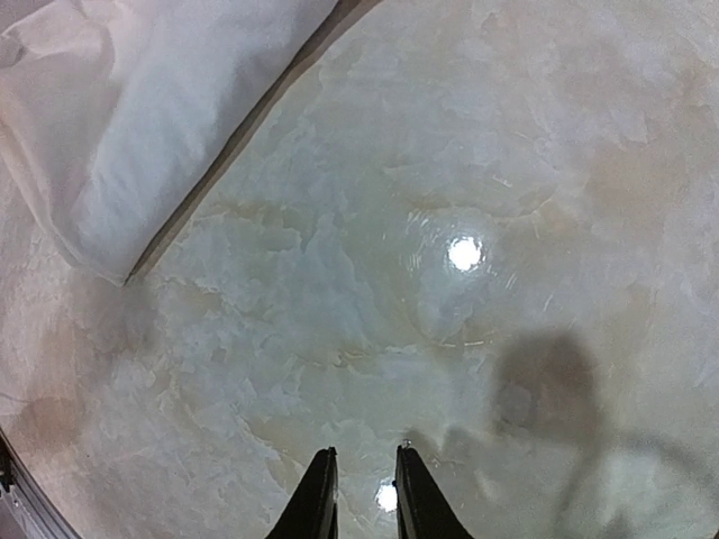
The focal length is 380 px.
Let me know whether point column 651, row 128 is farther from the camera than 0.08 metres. Yes.
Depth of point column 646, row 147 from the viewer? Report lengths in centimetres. Looks like 13 centimetres.
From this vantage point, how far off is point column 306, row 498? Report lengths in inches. 3 inches or so.
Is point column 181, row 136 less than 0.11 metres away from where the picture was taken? No.
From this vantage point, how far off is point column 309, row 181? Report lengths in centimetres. 18 centimetres or so.
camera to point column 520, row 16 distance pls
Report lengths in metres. Maybe 0.15 metres.
